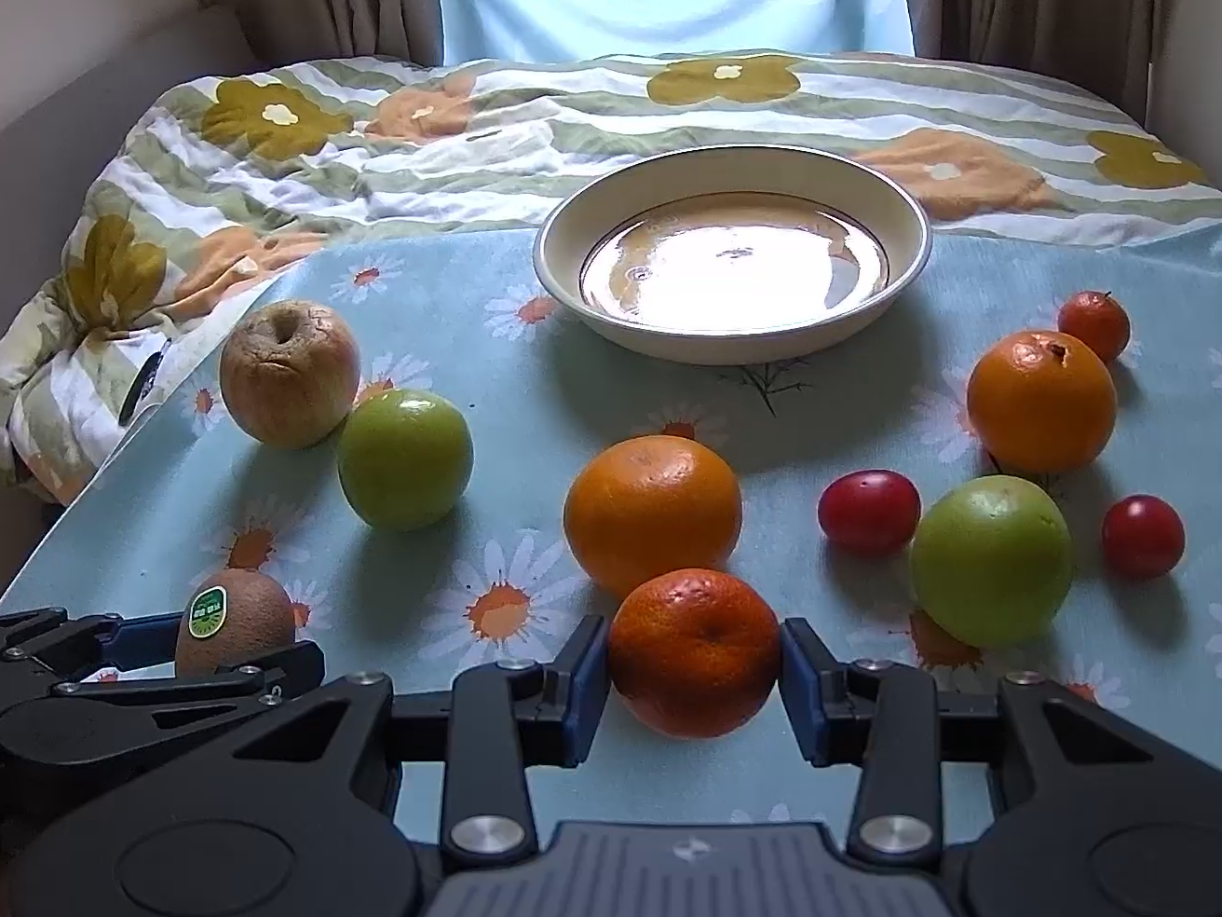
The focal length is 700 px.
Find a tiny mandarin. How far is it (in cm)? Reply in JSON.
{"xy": [1093, 325], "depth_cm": 28.0}
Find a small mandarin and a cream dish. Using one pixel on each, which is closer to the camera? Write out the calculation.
Small mandarin: at (696, 651), depth ≈ 12.2 cm
Cream dish: at (905, 269), depth ≈ 30.9 cm
Depths: 12.2 < 30.9
Answer: small mandarin
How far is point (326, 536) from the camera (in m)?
0.269
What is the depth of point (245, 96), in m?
1.009
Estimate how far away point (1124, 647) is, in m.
0.201
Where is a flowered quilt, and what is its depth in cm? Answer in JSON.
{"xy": [309, 167], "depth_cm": 100.4}
